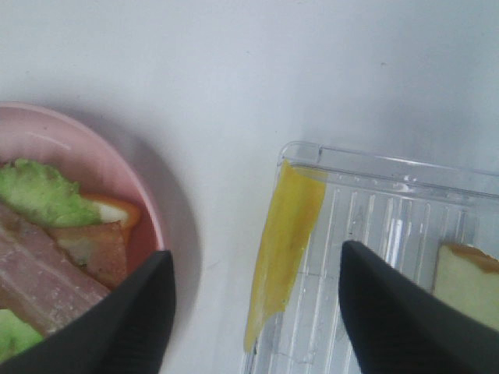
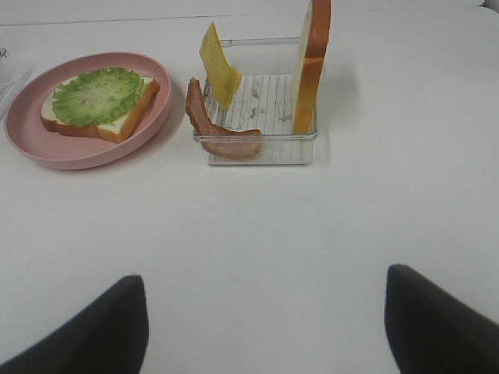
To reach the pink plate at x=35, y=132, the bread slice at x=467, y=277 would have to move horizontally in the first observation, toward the left.
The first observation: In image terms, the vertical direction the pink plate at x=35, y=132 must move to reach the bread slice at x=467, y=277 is down.
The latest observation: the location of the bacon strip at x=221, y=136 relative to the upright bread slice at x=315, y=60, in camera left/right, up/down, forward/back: 0.10 m left, 0.07 m down and 0.02 m forward
